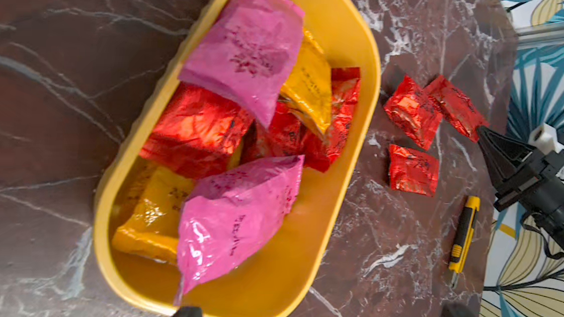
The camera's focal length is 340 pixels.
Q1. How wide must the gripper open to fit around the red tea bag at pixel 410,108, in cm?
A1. 5.3 centimetres.

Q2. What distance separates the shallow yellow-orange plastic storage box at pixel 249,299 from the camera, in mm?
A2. 249 millimetres.

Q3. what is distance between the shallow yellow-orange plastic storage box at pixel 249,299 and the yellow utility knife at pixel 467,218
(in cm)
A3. 47.1 centimetres.

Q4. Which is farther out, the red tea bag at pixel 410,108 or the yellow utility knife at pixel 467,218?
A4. The yellow utility knife.

